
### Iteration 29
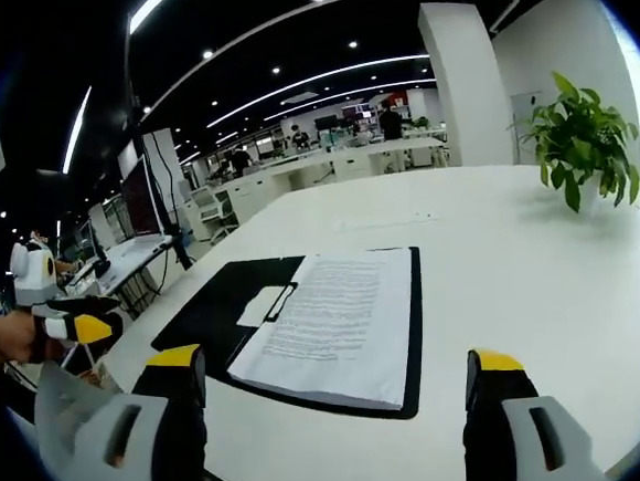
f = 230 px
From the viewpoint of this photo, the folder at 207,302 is 44.9 cm away.
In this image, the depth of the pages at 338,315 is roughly 30.3 cm.
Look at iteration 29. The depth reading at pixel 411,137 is 415.6 cm.

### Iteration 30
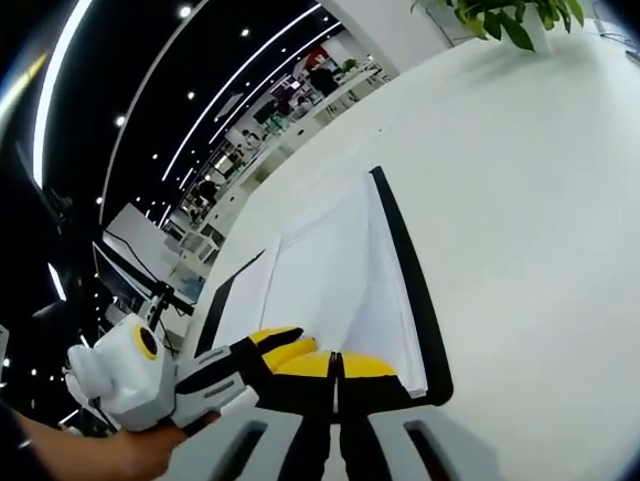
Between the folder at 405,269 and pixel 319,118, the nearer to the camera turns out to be the folder at 405,269.
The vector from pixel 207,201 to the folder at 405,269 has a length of 531.0 cm.
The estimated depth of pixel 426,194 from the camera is 22.3 cm.

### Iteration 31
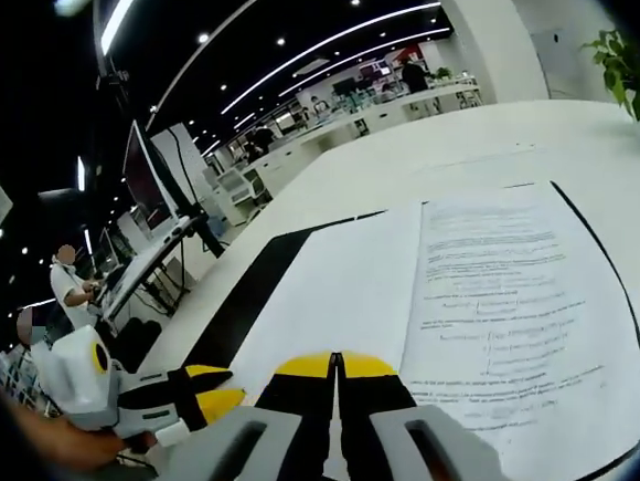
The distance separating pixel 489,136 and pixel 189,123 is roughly 584.4 cm.
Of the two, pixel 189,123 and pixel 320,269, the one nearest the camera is pixel 320,269.

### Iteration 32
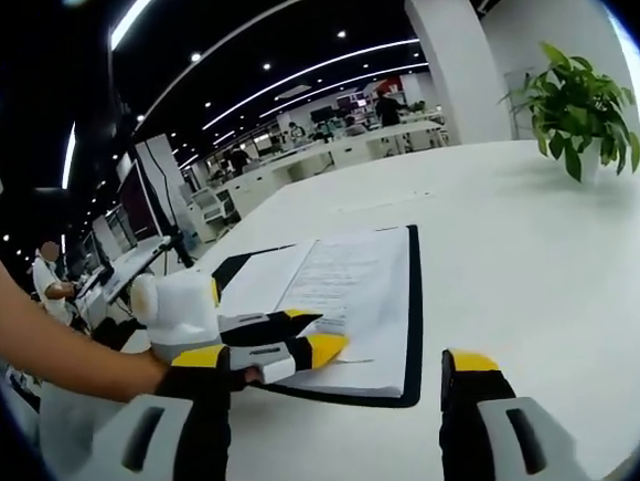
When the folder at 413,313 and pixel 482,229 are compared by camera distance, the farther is pixel 482,229.
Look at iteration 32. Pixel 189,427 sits 6.2 cm from the camera.
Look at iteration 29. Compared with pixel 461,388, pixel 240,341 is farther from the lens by 15.6 cm.
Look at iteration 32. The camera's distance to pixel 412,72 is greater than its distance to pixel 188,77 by 218.4 cm.
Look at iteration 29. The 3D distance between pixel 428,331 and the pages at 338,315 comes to 12.1 cm.
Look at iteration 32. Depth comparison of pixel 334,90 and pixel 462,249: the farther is pixel 334,90.
